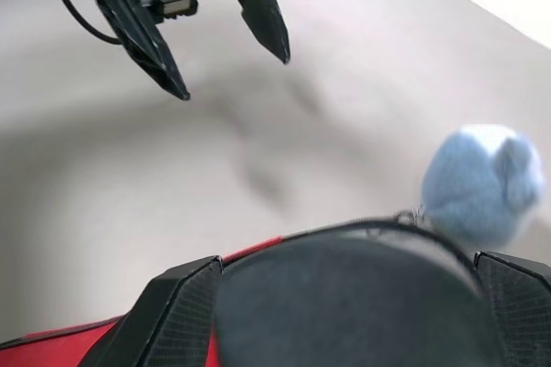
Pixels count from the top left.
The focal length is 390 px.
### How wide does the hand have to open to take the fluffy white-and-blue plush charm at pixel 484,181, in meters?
Probably around 0.069 m.

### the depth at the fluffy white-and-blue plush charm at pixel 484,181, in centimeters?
23.2 cm, roughly.

